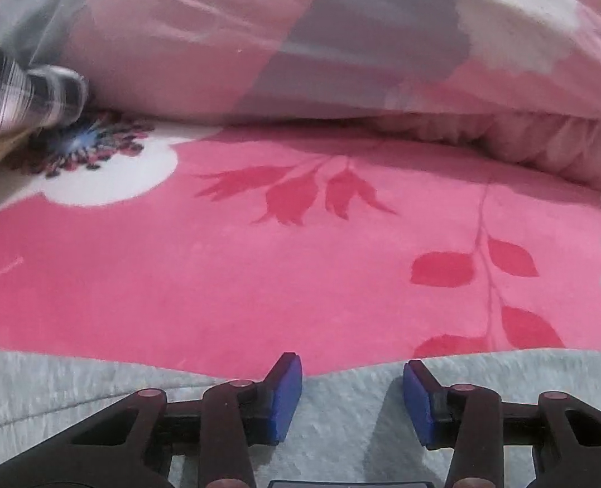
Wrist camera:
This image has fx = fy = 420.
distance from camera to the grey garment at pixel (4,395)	10.2cm.
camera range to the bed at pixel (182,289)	20.0cm.
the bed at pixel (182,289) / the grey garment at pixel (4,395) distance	10.7cm.
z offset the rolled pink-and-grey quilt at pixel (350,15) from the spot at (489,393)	20.1cm.
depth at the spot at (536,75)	32.3cm.
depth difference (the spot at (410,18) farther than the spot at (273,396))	19.2cm.
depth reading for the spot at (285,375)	11.2cm.
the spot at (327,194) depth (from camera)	31.1cm.
